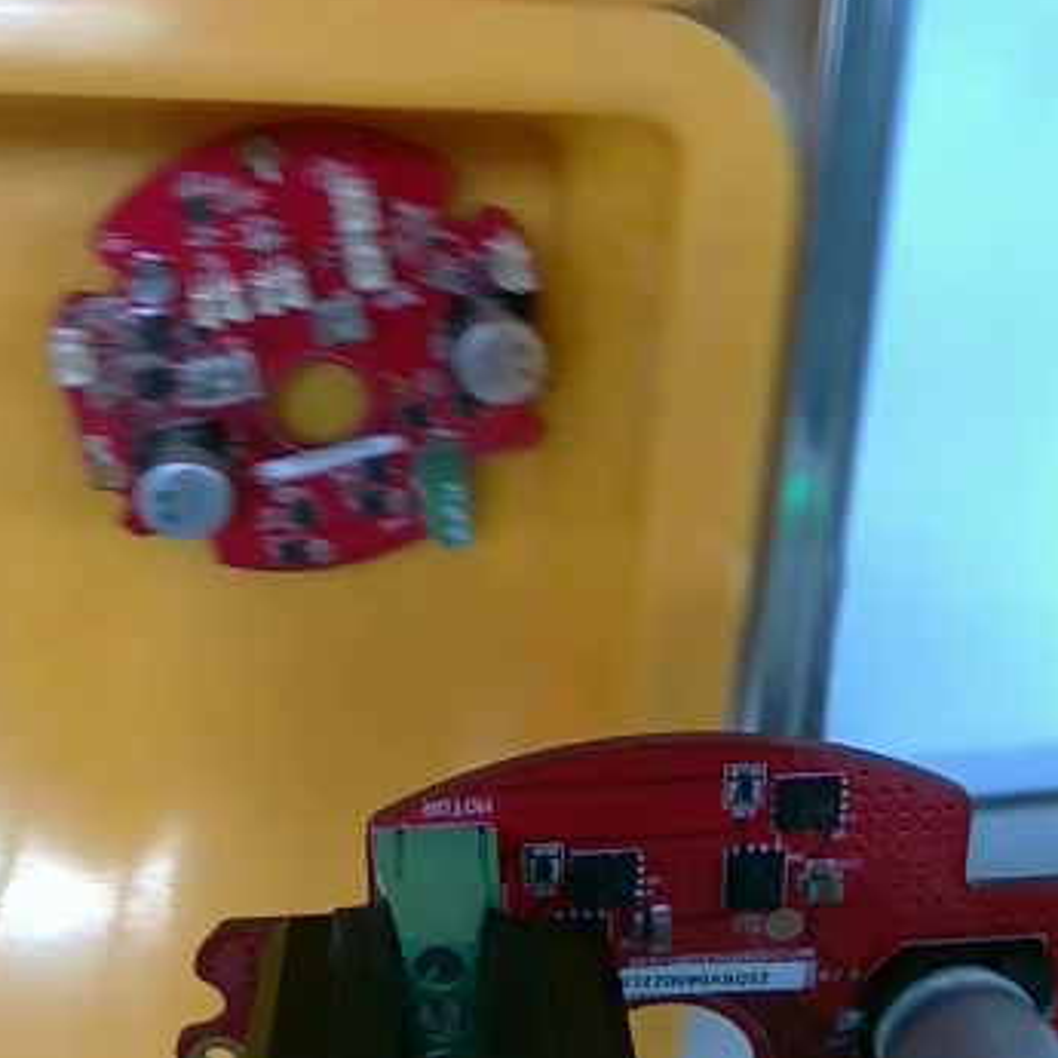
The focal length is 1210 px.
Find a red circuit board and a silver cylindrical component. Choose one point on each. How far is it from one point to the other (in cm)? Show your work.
Red circuit board: at (222, 277), depth ≈ 21.7 cm
Silver cylindrical component: at (182, 489), depth ≈ 21.7 cm
Gap in the image plane ≈ 3.9 cm
Depth gap = 21.7 - 21.7 = 0.0 cm
Total distance = √(gap in the image plane² + depth gap²) = √(3.9² + 0.0²) = 3.9 cm
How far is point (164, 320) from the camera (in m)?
0.219
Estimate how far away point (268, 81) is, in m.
0.162
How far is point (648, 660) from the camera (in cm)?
19.2
